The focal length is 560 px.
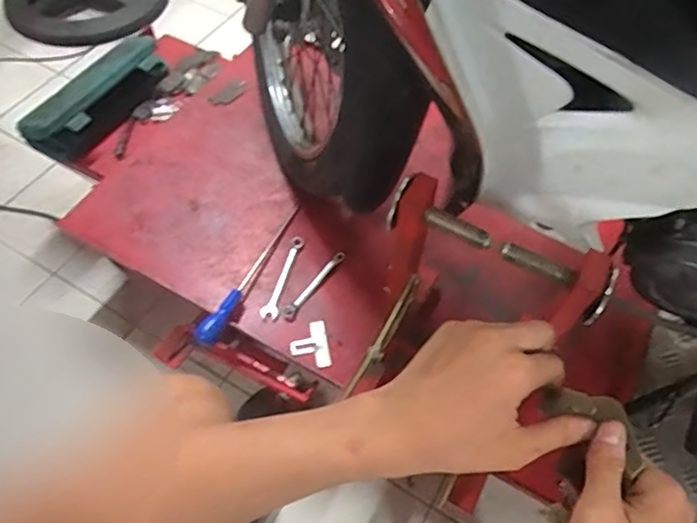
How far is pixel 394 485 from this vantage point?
87.5 cm

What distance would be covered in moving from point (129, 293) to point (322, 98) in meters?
0.492

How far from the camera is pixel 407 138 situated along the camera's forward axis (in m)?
0.628

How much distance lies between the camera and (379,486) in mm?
871

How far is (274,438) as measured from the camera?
1.114 feet

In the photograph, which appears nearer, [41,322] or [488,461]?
[488,461]

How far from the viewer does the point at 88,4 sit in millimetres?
1248

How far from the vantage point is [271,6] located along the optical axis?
28.13 inches

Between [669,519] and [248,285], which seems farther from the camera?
[248,285]

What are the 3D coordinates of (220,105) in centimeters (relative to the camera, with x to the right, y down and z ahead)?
(-22.8, -27.8, 101.0)

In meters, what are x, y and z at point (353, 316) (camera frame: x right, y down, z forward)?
(0.009, 0.082, 0.834)

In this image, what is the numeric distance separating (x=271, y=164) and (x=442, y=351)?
675mm

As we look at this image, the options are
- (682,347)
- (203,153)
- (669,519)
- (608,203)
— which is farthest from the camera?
(203,153)

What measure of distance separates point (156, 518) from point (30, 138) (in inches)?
29.55

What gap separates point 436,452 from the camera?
1.100ft

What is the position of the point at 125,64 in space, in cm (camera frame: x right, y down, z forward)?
(-36.8, -32.5, 94.3)

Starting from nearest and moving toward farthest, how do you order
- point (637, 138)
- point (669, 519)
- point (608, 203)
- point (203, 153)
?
point (669, 519), point (637, 138), point (608, 203), point (203, 153)

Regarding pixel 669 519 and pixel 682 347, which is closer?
pixel 669 519

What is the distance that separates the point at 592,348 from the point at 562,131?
40.3 centimetres

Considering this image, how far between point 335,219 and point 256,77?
0.303 m

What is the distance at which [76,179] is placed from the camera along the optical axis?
1.068m

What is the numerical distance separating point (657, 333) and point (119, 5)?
1291 mm

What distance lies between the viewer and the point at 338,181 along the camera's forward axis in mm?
700
